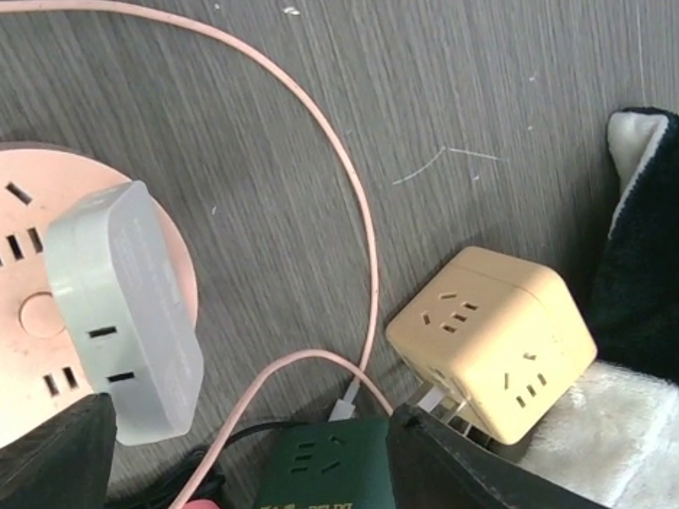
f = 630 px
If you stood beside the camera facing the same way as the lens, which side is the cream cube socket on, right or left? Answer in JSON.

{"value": "right"}

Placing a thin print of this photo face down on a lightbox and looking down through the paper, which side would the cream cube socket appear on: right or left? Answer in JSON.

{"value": "left"}

